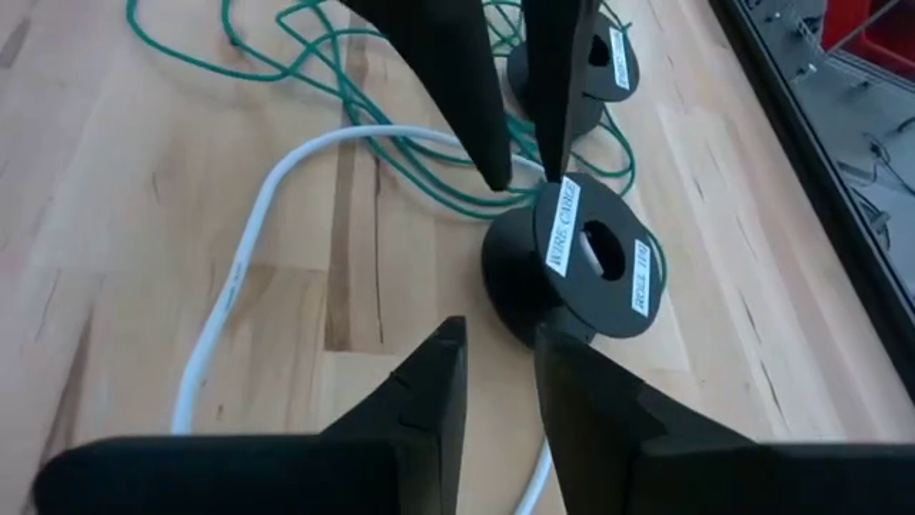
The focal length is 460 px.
Is the gripper to the left of the small black spool located at column 581, row 265 in the image? Reply YES or NO. -> YES
How far must I push the gripper forward so the fingertips line up with the small black spool located at column 581, row 265 in centimeters? Digits only. -> 6
